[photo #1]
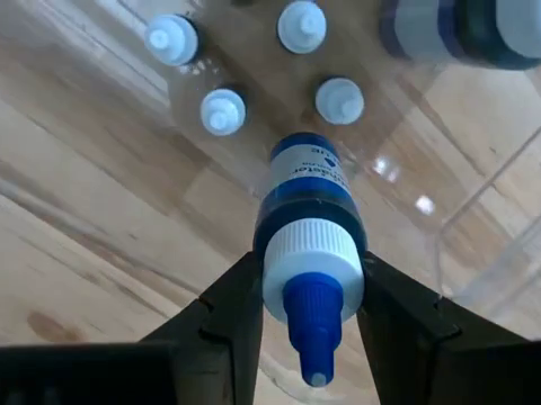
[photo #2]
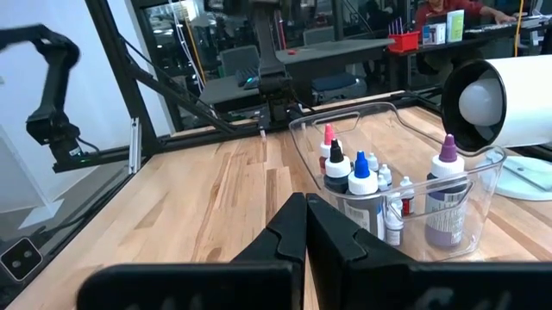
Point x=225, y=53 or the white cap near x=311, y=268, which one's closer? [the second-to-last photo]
Going with the white cap near x=311, y=268.
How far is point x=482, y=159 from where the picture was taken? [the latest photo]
The camera is 345 mm from point x=482, y=159.
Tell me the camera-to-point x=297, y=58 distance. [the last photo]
1148 mm.
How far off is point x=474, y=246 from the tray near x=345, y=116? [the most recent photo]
approx 514 mm
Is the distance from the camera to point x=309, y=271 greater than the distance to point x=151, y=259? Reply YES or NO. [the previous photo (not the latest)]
NO.
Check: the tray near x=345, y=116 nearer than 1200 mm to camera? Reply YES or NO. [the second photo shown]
YES.
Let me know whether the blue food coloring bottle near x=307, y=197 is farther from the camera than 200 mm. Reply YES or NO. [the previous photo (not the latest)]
NO.
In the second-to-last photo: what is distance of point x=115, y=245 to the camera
Estimated at 209 mm.
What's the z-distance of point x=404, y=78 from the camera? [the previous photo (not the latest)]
Its depth is about 180 mm.
